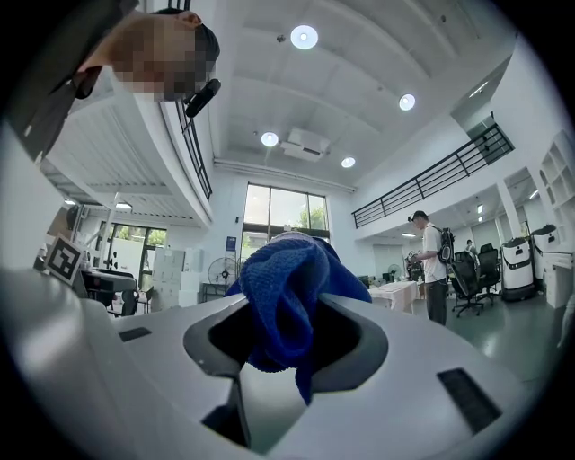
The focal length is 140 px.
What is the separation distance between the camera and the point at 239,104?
128.93 inches

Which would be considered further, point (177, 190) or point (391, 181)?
point (391, 181)

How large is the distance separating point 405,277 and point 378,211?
4.456m

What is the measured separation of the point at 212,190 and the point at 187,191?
7.559ft

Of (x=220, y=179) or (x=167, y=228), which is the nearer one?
(x=167, y=228)

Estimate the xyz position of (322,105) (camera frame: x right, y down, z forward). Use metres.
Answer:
(1.152, -3.920, 3.442)

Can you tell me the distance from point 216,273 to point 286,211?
3.192 meters

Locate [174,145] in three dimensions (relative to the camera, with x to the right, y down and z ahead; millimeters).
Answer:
(-1477, -1058, 1311)

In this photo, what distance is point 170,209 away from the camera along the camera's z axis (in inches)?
116.80

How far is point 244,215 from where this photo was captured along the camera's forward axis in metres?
4.533

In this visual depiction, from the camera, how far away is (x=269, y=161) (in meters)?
5.160

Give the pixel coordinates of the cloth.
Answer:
(286, 292)

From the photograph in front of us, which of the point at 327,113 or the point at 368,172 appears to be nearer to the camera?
the point at 327,113

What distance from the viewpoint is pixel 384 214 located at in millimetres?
4259

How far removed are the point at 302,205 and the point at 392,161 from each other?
3910 millimetres

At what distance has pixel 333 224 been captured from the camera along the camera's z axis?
5374mm

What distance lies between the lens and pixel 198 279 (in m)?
2.922

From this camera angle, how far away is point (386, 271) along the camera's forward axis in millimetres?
5574
